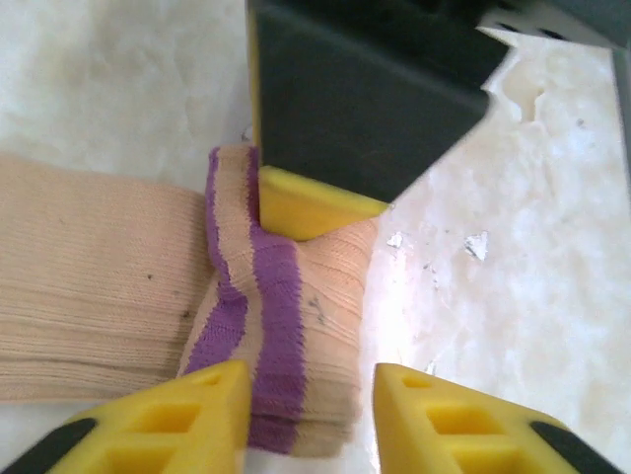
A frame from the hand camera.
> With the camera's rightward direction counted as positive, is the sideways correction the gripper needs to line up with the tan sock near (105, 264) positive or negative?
negative
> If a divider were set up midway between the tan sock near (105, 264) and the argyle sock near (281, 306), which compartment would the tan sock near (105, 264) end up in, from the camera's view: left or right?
left
